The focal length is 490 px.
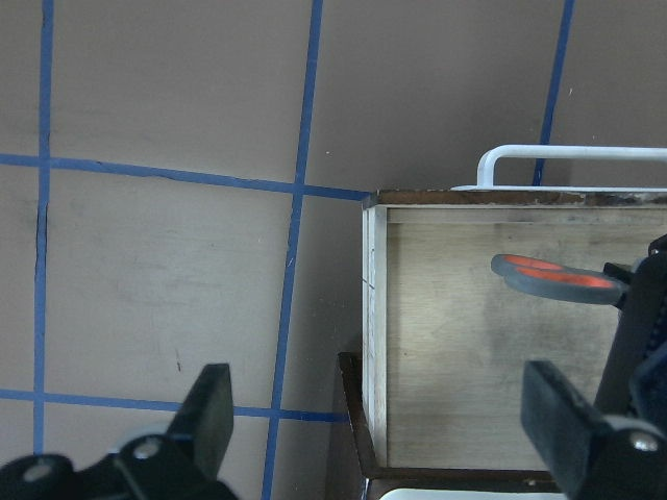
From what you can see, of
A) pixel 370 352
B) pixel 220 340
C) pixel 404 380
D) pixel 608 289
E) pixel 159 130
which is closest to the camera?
pixel 608 289

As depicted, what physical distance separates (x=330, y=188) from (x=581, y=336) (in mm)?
258

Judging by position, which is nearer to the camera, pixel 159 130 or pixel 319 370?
pixel 159 130

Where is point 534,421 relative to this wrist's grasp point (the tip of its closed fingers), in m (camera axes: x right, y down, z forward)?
(0.042, 0.009, -0.025)

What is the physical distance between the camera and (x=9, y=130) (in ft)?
1.473

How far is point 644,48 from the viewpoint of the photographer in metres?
0.483

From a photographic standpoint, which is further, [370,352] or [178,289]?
[178,289]

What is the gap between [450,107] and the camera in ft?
1.567

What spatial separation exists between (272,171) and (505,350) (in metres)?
0.267

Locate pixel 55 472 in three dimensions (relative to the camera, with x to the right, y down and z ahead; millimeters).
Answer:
(-54, 43, 92)

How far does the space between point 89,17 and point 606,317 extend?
52.0 cm

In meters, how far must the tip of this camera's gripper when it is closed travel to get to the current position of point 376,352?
0.188

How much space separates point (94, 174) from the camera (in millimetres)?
461

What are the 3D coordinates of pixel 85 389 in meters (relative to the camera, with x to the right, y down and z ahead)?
(-0.259, 0.142, 0.492)

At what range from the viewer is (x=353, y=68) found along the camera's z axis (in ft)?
1.524

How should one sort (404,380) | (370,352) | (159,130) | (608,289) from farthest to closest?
(159,130)
(404,380)
(370,352)
(608,289)

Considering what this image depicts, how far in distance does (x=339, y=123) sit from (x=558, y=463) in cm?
39.8

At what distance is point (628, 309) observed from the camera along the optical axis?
0.832 feet

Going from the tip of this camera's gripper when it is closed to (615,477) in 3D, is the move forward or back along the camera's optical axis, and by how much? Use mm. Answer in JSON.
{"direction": "back", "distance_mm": 76}

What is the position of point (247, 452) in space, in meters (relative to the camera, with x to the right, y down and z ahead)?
(-0.100, 0.216, 0.516)

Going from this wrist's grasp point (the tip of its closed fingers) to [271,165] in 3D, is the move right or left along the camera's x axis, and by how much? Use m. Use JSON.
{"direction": "left", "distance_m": 0.079}

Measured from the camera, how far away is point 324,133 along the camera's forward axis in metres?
0.472

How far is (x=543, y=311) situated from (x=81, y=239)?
0.425 metres

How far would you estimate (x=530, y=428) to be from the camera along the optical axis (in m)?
0.137

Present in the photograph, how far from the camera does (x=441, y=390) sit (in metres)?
0.386

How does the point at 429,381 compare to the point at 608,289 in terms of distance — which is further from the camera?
the point at 429,381

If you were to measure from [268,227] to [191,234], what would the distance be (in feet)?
0.247
